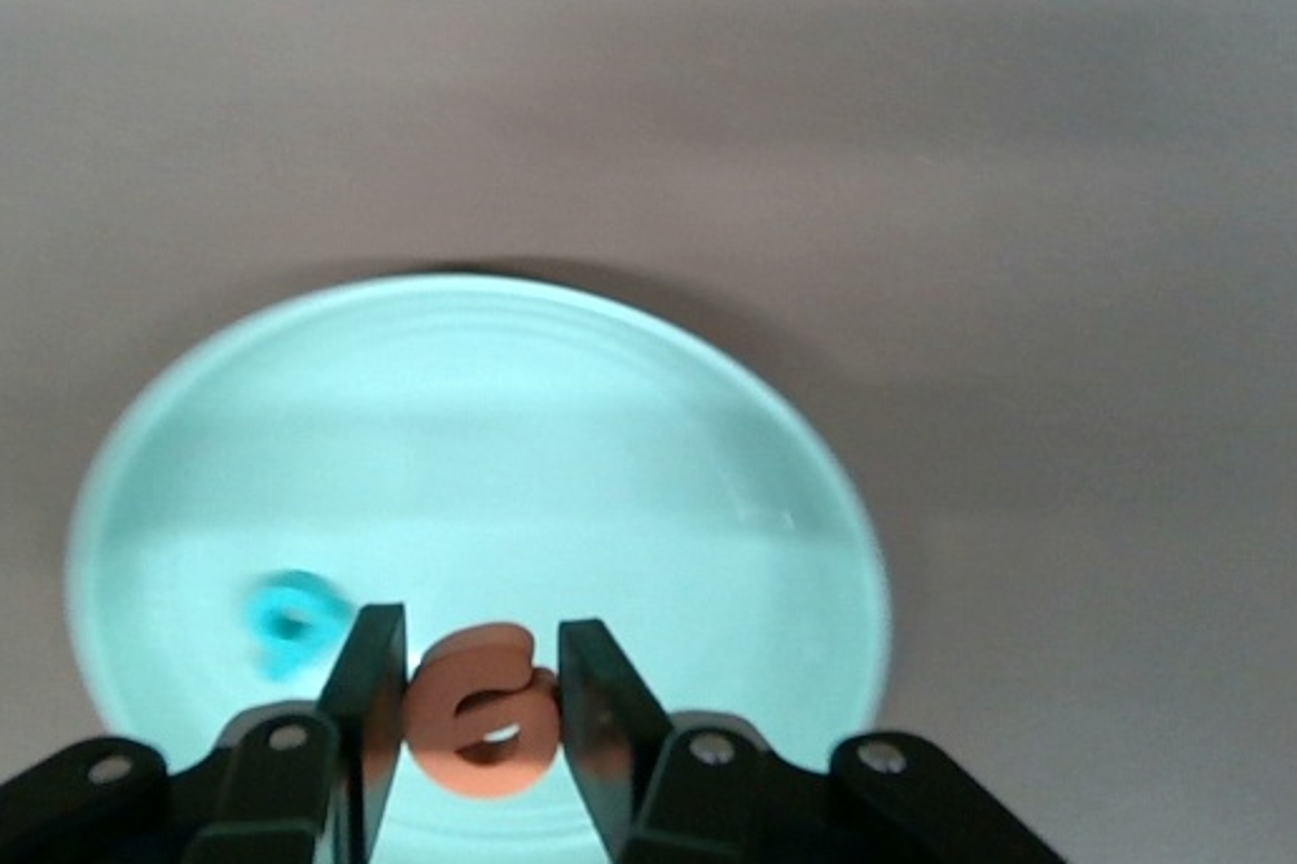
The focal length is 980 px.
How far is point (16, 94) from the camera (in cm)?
22.1
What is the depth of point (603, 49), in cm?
21.1
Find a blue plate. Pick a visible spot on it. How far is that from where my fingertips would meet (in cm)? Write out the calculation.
Where the fingertips would meet: pixel (496, 666), depth ≈ 16.4 cm
Blue plate: pixel (467, 447), depth ≈ 24.2 cm
Ahead = object depth - fingertip depth = 24.2 - 16.4 = 7.8 cm
Right of the fingertips ≈ -1.2 cm
Down from the fingertips ≈ -2.6 cm
Straight-line distance = √(ahead² + right² + down²) = √(7.8² + (-1.2)² + (-2.6)²) = 8.3 cm
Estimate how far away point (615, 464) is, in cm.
24.2
